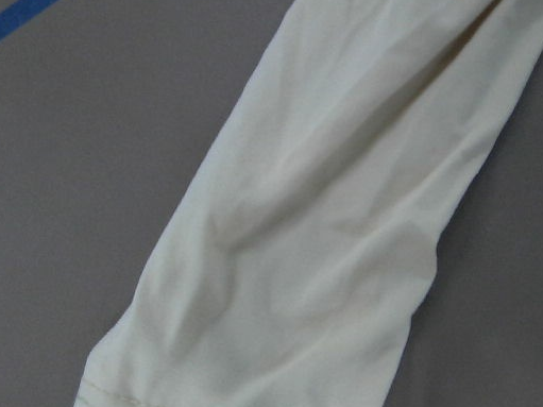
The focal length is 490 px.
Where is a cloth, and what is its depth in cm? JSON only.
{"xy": [243, 371], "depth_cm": 16.5}
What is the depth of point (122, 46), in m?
0.187
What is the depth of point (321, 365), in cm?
16.5
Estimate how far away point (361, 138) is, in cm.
17.2
